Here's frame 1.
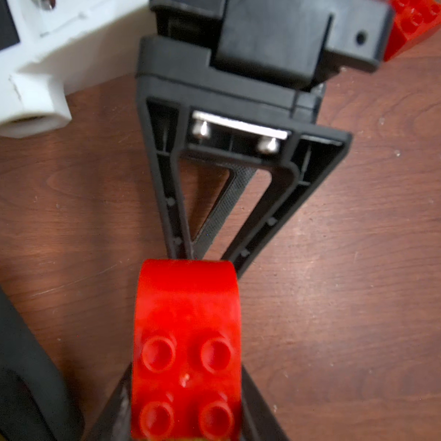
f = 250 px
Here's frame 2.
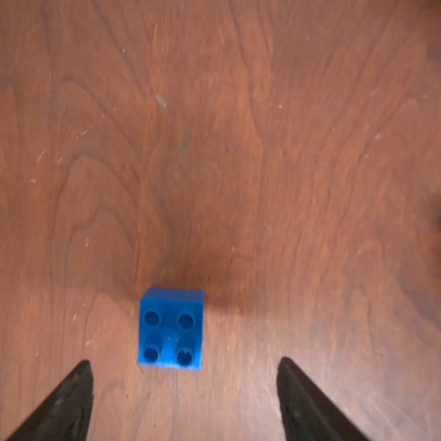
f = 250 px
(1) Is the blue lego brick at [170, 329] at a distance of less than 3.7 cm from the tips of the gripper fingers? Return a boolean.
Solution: true
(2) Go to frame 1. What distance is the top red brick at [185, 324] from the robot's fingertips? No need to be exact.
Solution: around 3 cm
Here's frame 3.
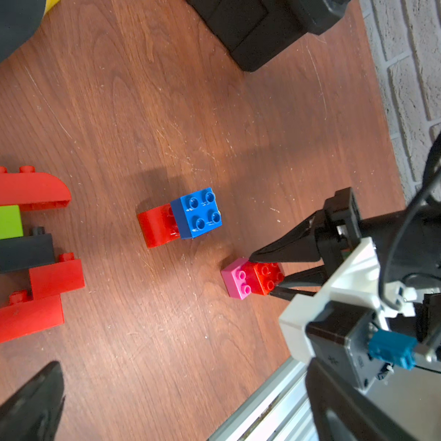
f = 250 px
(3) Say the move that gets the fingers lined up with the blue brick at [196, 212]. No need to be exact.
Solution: 1 cm right / 1 cm up
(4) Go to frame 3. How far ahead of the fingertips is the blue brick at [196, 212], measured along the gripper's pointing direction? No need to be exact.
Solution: around 12 cm
